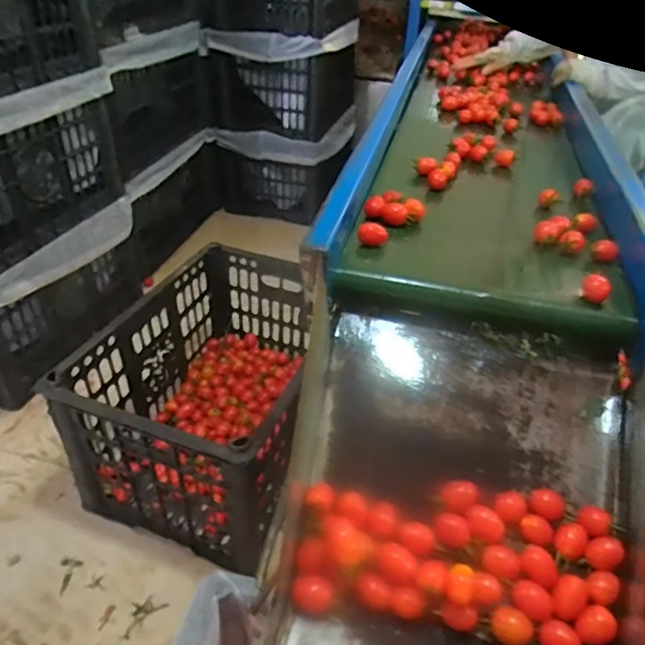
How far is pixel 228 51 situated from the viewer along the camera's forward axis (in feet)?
5.16

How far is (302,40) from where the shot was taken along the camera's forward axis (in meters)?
1.48

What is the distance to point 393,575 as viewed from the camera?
17.53 inches

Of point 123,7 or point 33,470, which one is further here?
point 123,7

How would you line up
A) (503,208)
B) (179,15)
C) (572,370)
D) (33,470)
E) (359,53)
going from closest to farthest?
(572,370) → (503,208) → (33,470) → (179,15) → (359,53)

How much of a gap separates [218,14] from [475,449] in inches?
58.42

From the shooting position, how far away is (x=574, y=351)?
54.9cm

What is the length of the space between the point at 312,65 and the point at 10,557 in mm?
1379

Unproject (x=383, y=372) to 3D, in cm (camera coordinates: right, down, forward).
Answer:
(6.2, 5.1, 55.7)

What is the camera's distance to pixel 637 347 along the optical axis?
1.706 ft

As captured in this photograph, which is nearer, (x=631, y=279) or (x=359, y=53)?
(x=631, y=279)

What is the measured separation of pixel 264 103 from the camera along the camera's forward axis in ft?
5.32

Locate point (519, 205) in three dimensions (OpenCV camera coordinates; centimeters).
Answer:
(27.0, -16.1, 74.2)

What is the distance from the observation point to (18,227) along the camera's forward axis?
105.2 centimetres

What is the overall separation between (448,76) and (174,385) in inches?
38.05

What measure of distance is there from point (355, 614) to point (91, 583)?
21.54 inches

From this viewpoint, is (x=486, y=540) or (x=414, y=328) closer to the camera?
(x=486, y=540)

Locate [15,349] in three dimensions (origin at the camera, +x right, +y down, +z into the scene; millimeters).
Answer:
(-626, 55, 1104)

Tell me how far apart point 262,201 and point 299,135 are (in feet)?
0.91

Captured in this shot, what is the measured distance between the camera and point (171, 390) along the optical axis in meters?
1.06

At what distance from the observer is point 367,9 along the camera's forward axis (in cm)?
223.6

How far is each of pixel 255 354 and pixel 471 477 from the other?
2.309ft

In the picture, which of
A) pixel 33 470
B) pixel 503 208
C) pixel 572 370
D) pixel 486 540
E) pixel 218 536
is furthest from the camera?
pixel 33 470
